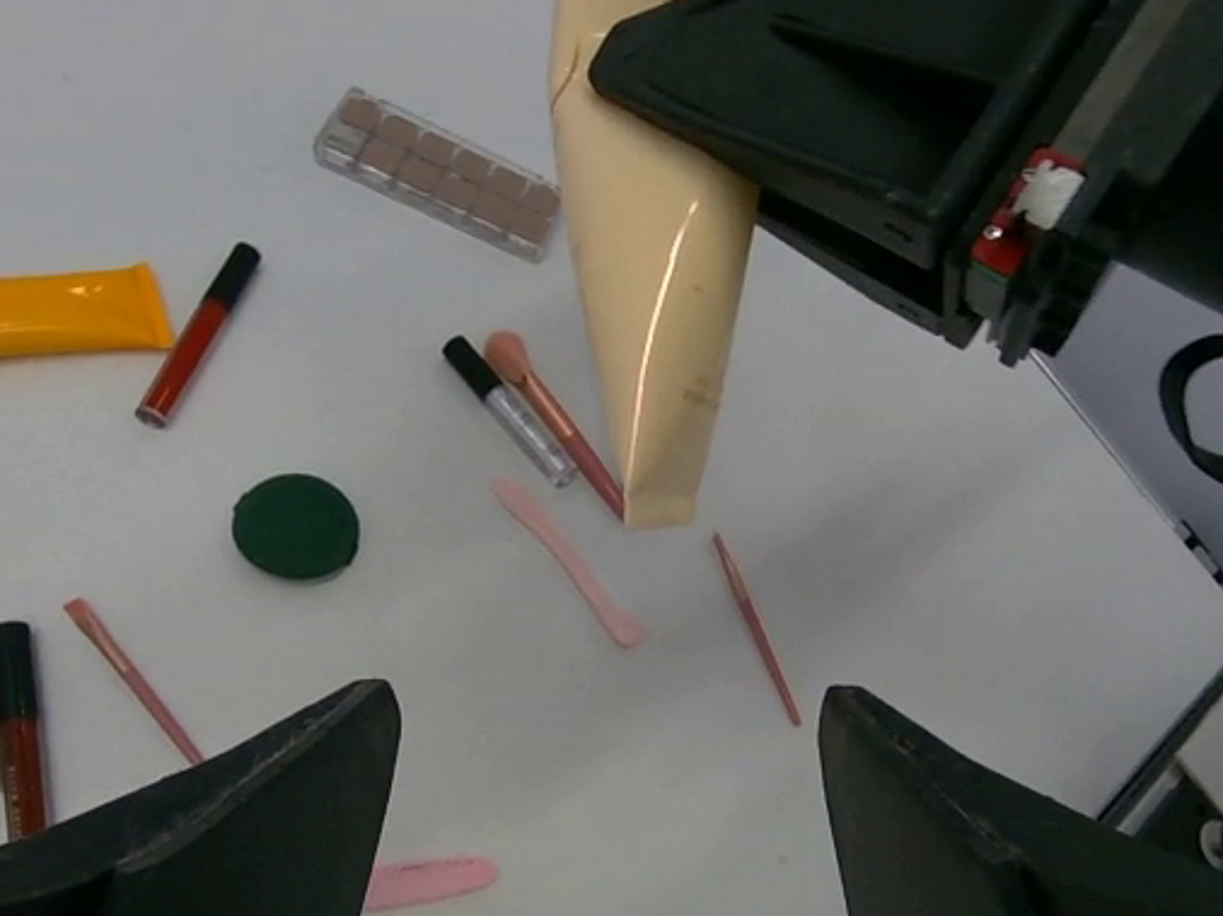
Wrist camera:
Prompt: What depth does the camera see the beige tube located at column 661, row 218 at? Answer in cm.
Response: About 17.6 centimetres.

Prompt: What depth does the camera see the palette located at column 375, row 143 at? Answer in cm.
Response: About 49.5 centimetres.

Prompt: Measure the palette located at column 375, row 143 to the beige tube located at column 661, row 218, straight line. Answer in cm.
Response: About 38.8 centimetres.

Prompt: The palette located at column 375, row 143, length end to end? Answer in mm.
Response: About 128 millimetres.

